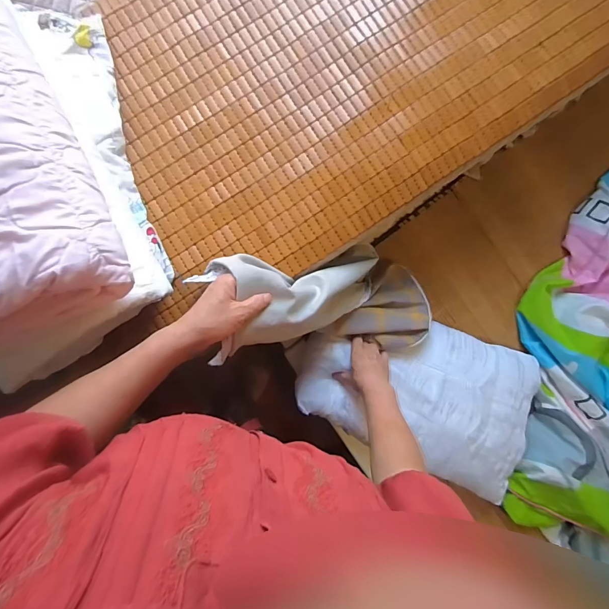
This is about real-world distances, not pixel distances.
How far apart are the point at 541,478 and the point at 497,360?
266 mm

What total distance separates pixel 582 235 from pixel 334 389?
2.260 feet

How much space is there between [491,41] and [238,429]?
2.392ft

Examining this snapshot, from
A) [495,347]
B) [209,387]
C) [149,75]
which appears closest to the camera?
[149,75]

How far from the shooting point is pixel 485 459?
0.805m

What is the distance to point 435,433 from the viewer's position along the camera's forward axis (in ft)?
2.554

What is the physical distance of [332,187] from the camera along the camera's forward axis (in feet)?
2.000

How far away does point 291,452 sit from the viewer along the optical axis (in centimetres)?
38.6

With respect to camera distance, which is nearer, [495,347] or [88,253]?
[88,253]

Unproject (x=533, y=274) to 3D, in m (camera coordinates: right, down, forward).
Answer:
(0.551, -0.075, 0.914)

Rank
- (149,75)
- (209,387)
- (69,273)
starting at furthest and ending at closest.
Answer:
(209,387) → (149,75) → (69,273)

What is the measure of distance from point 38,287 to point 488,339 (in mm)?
899

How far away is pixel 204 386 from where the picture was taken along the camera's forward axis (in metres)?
0.758

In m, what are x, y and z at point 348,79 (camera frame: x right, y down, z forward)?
(0.074, -0.381, 0.607)

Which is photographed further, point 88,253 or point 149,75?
point 149,75

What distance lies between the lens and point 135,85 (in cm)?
58.6

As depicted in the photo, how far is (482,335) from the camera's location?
909mm

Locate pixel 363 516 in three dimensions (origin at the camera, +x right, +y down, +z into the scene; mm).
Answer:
(50, 180, 333)

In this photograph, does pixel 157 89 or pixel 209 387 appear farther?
pixel 209 387

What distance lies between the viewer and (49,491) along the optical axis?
0.823ft

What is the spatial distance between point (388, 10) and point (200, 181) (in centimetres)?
43.7

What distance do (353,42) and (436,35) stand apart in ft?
0.467

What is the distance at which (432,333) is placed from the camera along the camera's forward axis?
2.713 feet
